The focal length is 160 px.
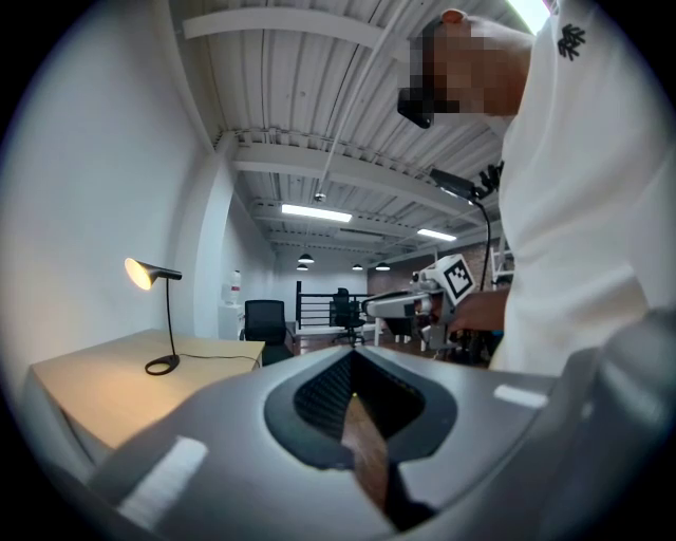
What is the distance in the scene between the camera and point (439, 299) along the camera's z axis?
0.241 metres

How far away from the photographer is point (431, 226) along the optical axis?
3883 millimetres

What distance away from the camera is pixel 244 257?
2.812 meters

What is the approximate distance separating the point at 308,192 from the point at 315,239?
63.64 inches

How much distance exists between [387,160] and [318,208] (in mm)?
1165

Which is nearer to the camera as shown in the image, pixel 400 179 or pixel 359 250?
pixel 400 179

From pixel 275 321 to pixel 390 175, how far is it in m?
2.364

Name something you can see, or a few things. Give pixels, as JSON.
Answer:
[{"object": "lamp", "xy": [149, 274]}]

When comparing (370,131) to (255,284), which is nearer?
(370,131)

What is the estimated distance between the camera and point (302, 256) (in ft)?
13.325

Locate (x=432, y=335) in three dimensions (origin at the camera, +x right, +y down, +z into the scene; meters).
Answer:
(0.163, 0.117, 0.249)

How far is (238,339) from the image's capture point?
5.404 feet

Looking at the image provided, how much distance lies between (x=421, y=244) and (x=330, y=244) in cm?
265.3

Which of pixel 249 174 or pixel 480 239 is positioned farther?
pixel 480 239

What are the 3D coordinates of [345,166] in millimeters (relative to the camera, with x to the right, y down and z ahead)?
(63, -1287, 1786)

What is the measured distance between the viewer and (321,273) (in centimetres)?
445.9

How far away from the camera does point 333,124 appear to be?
1.342m

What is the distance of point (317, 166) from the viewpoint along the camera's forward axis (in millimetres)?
1687
